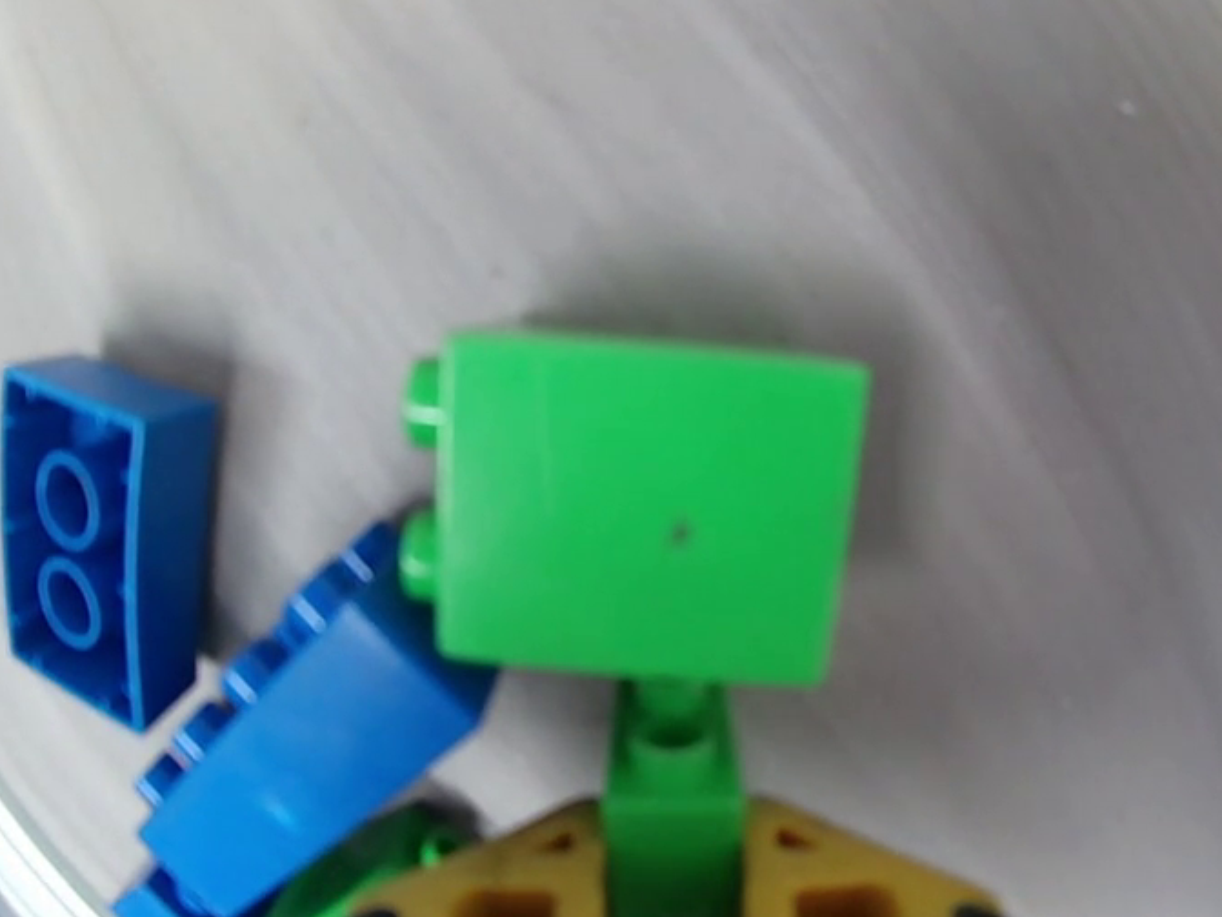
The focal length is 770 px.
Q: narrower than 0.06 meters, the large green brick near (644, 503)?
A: Yes
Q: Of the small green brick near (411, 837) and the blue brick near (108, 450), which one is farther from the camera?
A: small green brick
